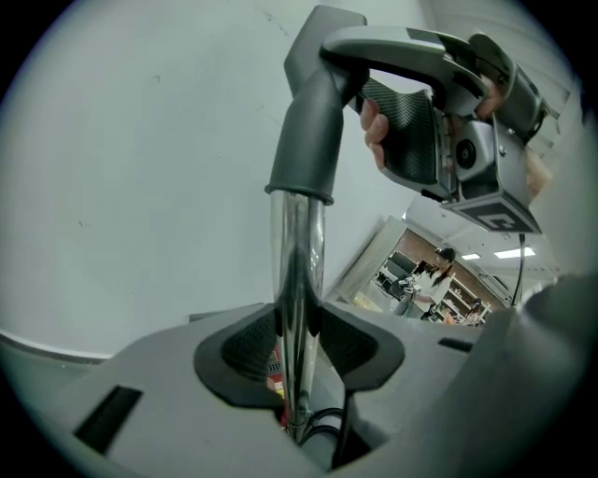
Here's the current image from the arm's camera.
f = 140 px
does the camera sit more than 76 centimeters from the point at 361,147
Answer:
no
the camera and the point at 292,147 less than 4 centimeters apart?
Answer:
no
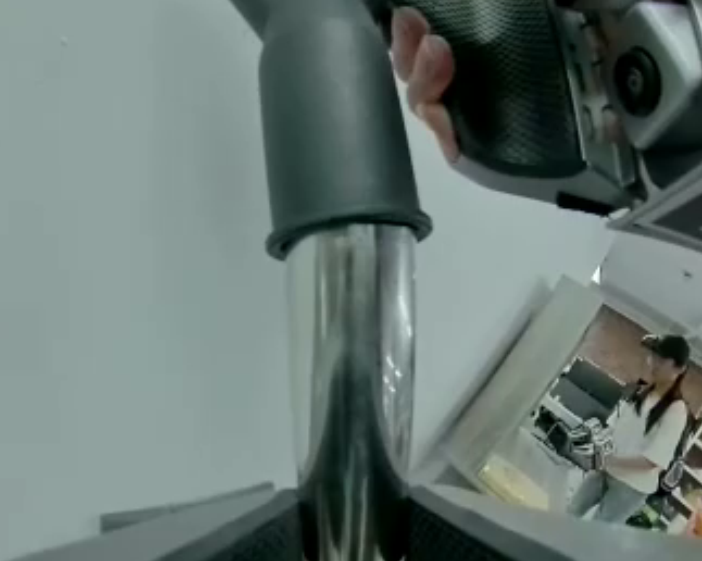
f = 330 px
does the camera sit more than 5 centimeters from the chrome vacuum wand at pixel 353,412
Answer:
yes
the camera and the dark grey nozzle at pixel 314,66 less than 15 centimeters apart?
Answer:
yes
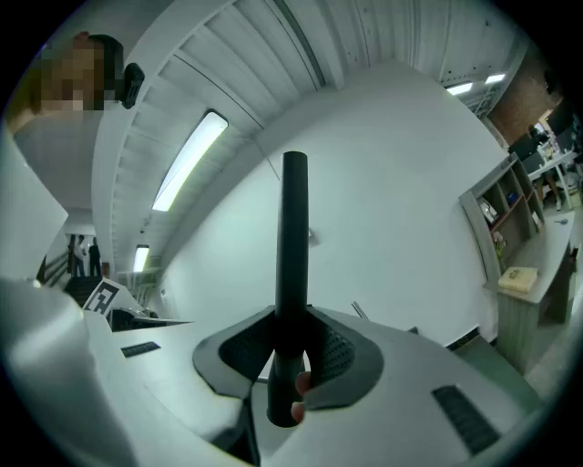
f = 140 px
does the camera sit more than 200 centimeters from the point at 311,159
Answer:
no
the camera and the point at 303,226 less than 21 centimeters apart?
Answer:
yes
